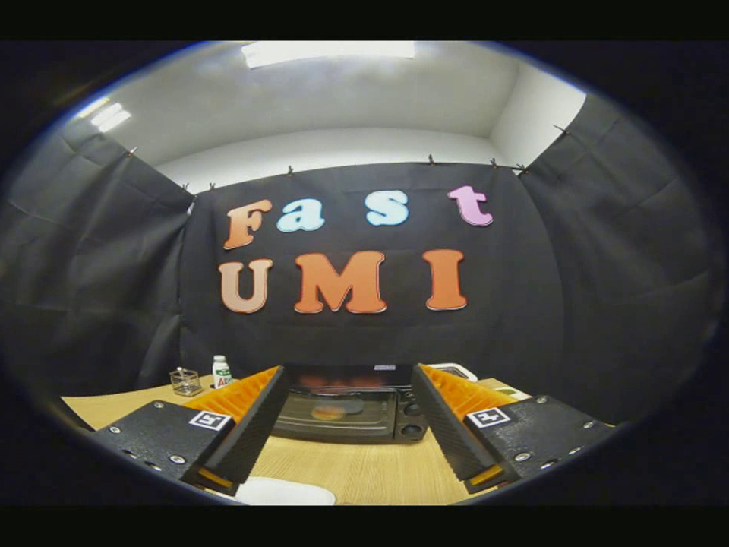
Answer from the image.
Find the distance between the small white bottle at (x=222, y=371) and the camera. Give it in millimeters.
Looks like 602 mm.
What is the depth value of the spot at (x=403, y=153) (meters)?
Looks like 1.866 m.
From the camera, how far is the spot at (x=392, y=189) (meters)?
It's about 1.138 m away.
